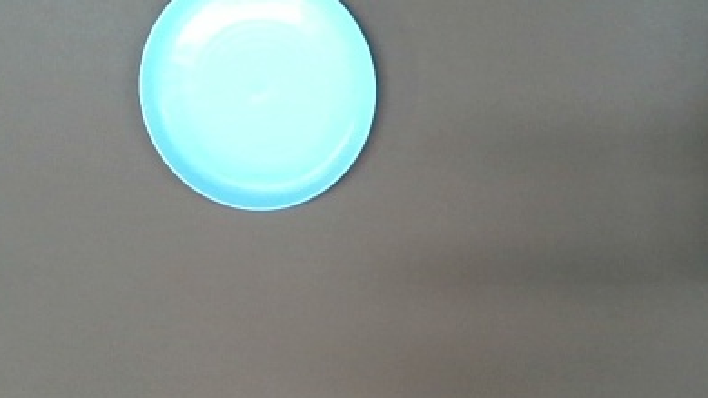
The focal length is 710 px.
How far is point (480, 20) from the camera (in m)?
0.536
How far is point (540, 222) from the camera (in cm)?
57.8
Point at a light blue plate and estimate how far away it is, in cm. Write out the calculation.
Pixel: (260, 89)
Opposite edges: (138, 88), (376, 88)
Apparent size = 376 − 138 = 238 px
True size ≈ 18.6 cm
Depth = focal length × true size ÷ apparent size = 710 × 18.6 ÷ 238 = 55.5 cm
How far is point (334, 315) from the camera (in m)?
0.613
